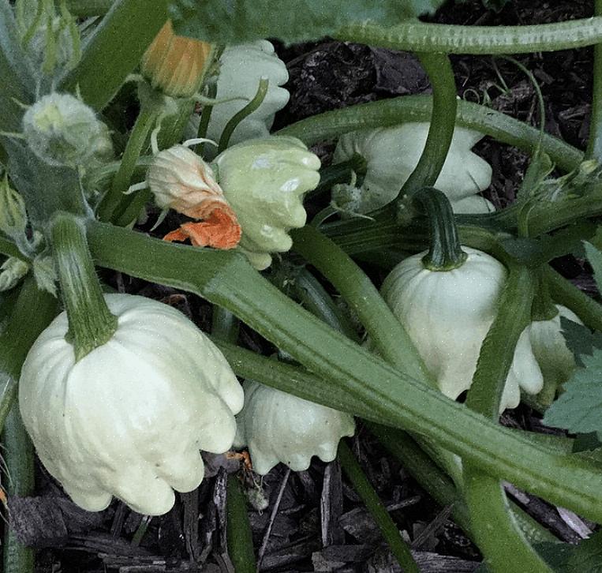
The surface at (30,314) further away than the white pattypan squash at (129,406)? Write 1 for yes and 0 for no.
1
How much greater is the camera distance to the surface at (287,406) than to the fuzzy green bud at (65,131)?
22.5 centimetres.
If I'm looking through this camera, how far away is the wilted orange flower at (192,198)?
68.3 centimetres.
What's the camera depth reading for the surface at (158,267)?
67.1 centimetres.
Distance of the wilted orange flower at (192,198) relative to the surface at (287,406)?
21.1 centimetres.
